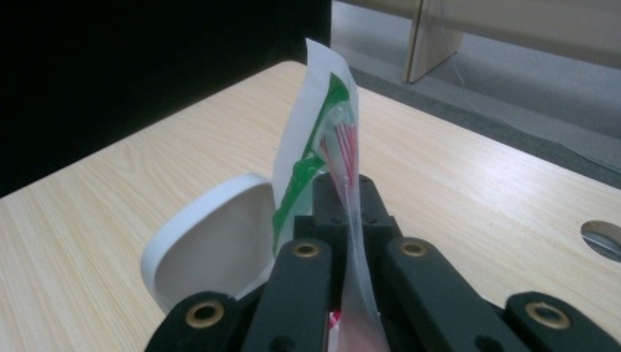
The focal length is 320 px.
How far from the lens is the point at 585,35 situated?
1.250 m

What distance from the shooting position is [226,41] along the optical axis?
71.8 centimetres

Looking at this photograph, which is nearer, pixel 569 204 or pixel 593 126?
pixel 569 204

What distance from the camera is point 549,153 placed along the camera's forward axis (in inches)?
55.36

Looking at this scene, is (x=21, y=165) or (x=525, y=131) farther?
(x=525, y=131)

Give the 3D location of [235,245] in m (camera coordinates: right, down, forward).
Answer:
(-0.036, 0.034, 0.154)

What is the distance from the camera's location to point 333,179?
0.113 metres

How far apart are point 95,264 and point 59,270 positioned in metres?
0.036

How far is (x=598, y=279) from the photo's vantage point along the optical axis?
28.6 cm

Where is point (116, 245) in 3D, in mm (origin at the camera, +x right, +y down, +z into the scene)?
(-205, 74, 336)

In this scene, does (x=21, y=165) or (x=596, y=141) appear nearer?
(x=21, y=165)

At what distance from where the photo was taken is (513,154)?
0.407 m

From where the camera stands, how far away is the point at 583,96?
170.5 cm

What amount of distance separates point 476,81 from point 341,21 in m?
1.293

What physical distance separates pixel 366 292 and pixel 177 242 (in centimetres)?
8.0

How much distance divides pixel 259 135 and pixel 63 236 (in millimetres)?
261

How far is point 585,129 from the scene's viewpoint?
1.503m

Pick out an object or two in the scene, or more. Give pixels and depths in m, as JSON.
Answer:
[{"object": "white bowl", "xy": [213, 248], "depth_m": 0.142}]
